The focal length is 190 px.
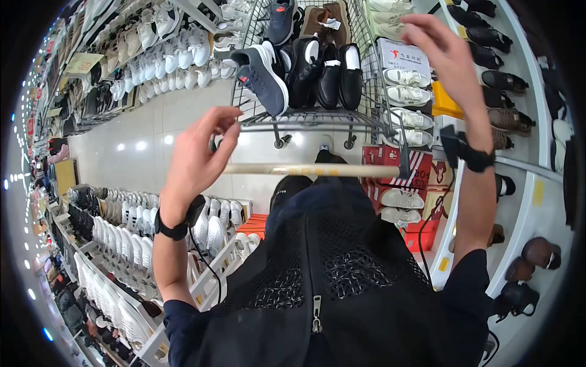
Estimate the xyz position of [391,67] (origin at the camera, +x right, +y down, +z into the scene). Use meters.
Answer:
(0.542, -0.632, 0.781)

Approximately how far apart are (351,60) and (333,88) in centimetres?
12.9

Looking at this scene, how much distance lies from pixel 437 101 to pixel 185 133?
1.144m

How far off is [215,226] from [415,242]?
4.653ft

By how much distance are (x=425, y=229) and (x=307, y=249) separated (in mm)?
1345

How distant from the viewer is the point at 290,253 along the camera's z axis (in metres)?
0.256

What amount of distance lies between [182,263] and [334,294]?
0.941 feet

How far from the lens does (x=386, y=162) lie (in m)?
0.902

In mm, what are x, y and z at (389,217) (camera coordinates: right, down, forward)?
(528, 189, 919)

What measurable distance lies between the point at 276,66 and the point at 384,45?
2.478 feet

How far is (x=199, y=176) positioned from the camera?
221mm

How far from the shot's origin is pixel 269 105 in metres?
0.528

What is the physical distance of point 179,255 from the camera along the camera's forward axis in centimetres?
28.2

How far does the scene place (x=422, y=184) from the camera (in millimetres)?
906

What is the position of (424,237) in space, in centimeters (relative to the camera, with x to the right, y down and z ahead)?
(101.6, 42.0, 113.8)

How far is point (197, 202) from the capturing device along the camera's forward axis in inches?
11.47

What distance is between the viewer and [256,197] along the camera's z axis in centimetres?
156.1

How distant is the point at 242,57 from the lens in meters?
0.456
